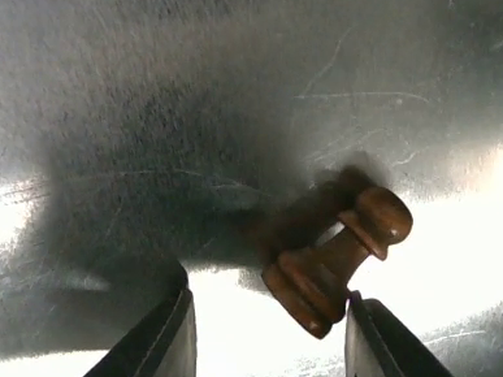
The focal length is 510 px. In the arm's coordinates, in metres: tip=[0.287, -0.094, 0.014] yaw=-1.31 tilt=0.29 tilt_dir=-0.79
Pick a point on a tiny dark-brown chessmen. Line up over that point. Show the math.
Tiny dark-brown chessmen: at (309, 277)
Where the gripper would land: (267, 310)
Error right in the picture ≈ 0.005 m
Error up in the picture ≈ 0.013 m
Picture right, in the arm's axes = (cos(yaw), sin(yaw)) = (cos(-1.31), sin(-1.31)) = (0.258, -0.966)
Picture up, in the arm's axes = (-sin(yaw), cos(yaw)) = (0.966, 0.258)
Move = error right · picture right + error up · picture up = 0.005 · (0.258, -0.966) + 0.013 · (0.966, 0.258) = (0.014, -0.001) m
Target = tip + move = (0.287, -0.094) + (0.014, -0.001) = (0.301, -0.095) m
Distance to move = √(0.014² + (-0.001)²) = 0.014 m
Lined up already (within 0.02 m)? 0.014 < 0.02, so yes
